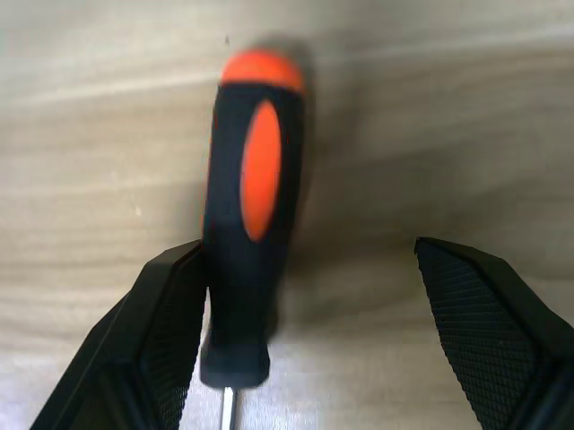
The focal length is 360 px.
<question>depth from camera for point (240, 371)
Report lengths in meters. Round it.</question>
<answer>0.10 m</answer>
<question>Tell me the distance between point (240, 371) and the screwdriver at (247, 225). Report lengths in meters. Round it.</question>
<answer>0.04 m</answer>
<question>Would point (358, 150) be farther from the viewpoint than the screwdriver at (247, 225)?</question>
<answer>yes</answer>
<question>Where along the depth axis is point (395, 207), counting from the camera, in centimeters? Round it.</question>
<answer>11 cm</answer>
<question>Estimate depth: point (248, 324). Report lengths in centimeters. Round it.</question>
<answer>10 cm</answer>
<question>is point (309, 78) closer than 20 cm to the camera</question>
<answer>yes</answer>
